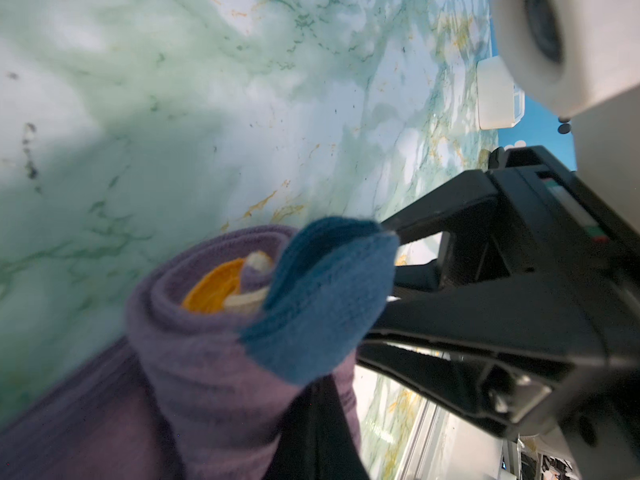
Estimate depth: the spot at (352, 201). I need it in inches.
about 6.2 inches
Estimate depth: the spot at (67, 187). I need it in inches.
about 2.6 inches
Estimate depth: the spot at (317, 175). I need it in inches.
about 5.2 inches
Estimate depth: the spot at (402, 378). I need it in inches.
about 4.2 inches
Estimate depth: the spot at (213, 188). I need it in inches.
about 3.7 inches
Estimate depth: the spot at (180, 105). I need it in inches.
about 3.3 inches
